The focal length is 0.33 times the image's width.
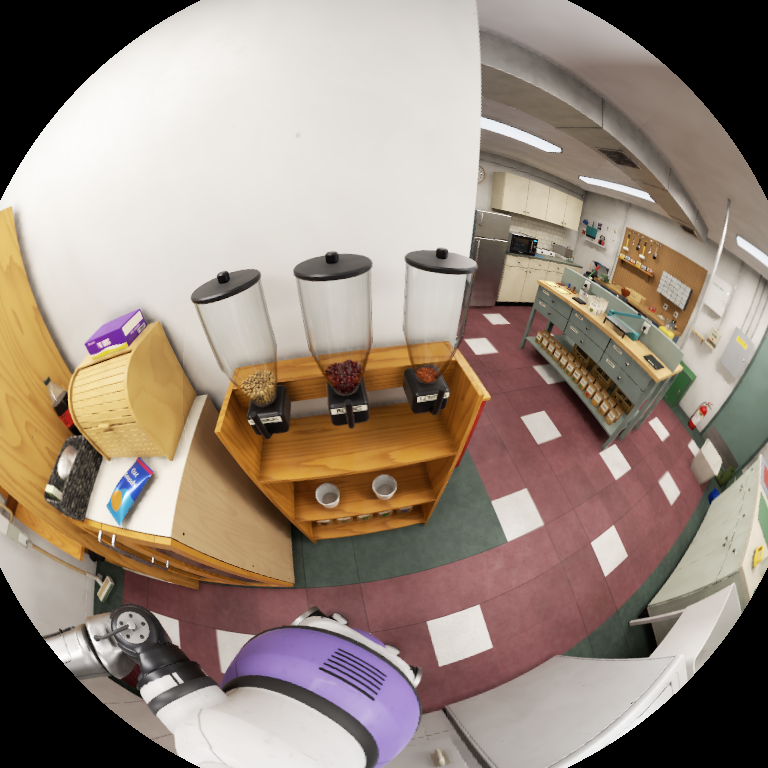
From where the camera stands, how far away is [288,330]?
67.2 cm

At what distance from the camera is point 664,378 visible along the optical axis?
1.093 meters

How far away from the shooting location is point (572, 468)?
5.172 feet

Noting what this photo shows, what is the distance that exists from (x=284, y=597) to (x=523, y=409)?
230.2 centimetres

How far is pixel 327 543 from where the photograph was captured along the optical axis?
1.280 meters

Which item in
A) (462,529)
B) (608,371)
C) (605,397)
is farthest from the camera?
(605,397)

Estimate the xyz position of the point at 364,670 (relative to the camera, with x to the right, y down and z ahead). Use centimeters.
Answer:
(-3.5, 52.1, 25.3)

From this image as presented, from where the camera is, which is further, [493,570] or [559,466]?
[559,466]

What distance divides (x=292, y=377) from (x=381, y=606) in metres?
1.275

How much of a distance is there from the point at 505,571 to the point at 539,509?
1.652ft

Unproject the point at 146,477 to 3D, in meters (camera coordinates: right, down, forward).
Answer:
(-0.639, 0.252, 0.446)

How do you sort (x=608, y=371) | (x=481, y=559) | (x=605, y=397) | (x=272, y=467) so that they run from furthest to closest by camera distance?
(x=605, y=397)
(x=608, y=371)
(x=481, y=559)
(x=272, y=467)

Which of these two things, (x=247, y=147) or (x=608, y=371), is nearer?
(x=247, y=147)

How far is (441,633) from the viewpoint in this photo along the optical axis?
2.851ft

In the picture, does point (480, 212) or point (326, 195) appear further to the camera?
point (480, 212)

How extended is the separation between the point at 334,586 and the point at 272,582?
0.402 meters

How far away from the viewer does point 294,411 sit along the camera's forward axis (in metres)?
0.884

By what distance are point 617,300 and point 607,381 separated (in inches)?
33.09

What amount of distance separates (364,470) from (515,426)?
5.407ft

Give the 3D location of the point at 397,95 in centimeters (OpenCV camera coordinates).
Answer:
(3.0, -63.9, 30.5)

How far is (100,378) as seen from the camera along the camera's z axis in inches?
14.79

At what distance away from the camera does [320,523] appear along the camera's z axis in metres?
1.255

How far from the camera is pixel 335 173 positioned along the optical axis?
16.77 inches
